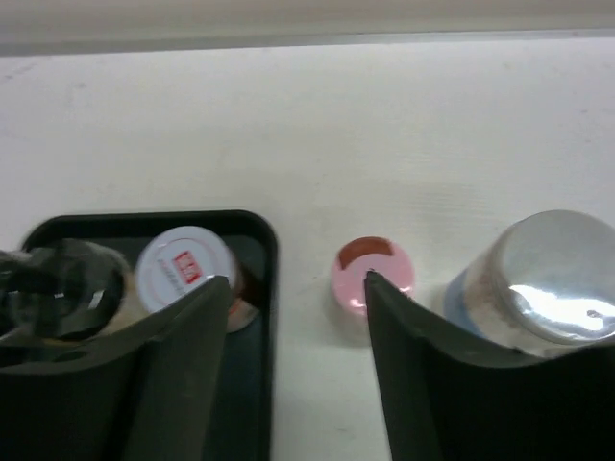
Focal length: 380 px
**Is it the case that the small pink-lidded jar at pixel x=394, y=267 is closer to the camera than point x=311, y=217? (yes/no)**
yes

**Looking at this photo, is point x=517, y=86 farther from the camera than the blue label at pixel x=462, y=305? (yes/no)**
yes

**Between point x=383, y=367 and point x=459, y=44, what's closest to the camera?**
point x=383, y=367

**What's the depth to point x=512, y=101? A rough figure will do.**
36 cm

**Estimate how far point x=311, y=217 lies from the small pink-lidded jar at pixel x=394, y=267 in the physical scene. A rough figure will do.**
14 cm

